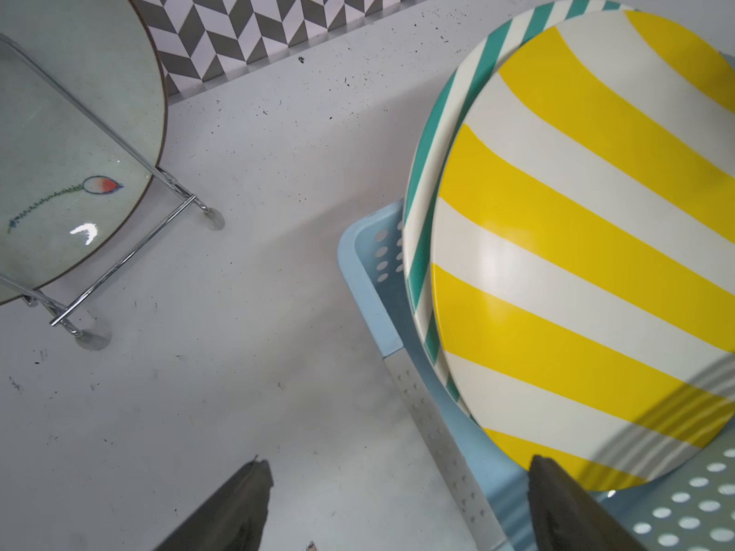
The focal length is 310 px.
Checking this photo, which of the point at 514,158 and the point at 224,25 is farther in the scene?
the point at 224,25

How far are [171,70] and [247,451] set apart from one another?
13.13 inches

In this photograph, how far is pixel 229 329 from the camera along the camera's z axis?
0.764ft

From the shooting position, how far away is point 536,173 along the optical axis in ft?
0.53

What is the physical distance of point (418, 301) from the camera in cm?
15.0

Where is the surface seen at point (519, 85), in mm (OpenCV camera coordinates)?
(75, -87, 156)

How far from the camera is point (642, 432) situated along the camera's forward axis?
18.1 cm

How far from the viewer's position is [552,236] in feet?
0.55

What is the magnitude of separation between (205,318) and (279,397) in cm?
8.2

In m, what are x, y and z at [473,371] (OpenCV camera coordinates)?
(0.054, 0.046, 0.156)

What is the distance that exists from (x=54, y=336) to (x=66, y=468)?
0.09 metres

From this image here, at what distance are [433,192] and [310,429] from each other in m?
0.16

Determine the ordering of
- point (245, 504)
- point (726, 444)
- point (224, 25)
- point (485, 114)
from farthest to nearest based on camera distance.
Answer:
point (224, 25)
point (726, 444)
point (485, 114)
point (245, 504)

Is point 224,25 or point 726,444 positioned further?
point 224,25

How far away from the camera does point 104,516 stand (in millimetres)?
190

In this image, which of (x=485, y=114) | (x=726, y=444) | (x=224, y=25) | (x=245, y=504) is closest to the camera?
(x=245, y=504)

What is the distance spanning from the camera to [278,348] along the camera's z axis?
0.746 feet

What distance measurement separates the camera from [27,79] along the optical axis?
147mm

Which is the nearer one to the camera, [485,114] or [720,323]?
[485,114]

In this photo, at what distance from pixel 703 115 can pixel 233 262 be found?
318mm

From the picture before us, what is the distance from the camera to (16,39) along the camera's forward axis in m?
0.14

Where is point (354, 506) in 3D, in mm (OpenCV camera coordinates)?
(-8, 137, 190)

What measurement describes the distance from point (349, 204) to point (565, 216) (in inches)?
6.47
